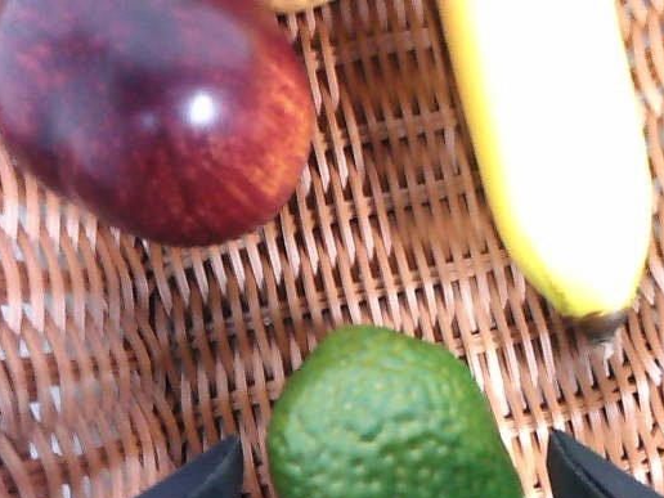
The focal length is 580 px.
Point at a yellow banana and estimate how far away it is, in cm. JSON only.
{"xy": [553, 142], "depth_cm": 13.3}
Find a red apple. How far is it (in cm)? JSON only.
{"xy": [143, 116], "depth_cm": 11.0}
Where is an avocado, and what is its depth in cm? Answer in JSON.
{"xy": [399, 490], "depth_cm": 11.0}
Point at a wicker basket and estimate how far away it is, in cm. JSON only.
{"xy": [399, 245], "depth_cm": 17.0}
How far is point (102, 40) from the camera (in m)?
0.11
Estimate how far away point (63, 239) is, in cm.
14.2
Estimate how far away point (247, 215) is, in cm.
13.1
